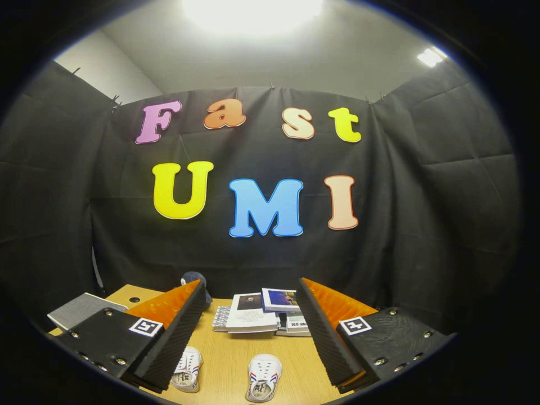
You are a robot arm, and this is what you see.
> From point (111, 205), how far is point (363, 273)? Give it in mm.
Approximately 1487 millimetres.
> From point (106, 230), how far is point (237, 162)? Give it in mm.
Approximately 931 millimetres.
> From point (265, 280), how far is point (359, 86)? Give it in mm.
Approximately 2361 millimetres.
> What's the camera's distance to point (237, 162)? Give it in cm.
Approximately 86 centimetres.
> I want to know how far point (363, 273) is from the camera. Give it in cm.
Approximately 80 centimetres.
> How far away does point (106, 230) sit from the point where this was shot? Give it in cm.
Approximately 78 centimetres.
